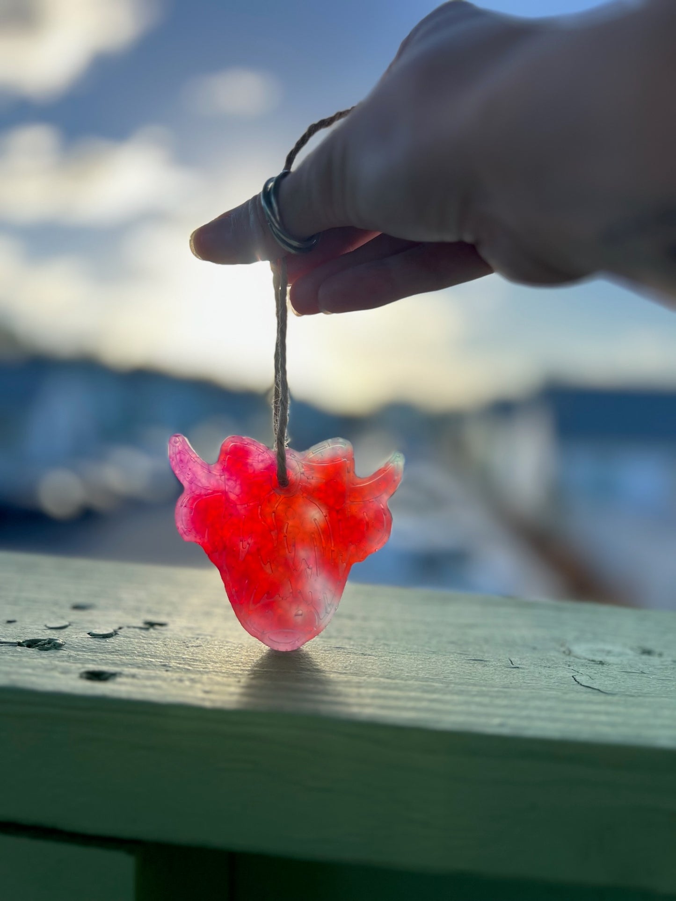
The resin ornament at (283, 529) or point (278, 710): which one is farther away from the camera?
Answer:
The resin ornament at (283, 529)
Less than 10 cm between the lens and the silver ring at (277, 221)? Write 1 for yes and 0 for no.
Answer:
0
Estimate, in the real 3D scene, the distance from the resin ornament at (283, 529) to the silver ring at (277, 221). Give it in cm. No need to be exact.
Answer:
Around 8 cm
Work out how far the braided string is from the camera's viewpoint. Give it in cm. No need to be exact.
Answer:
Around 25 cm
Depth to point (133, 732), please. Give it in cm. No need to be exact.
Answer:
Around 19 cm
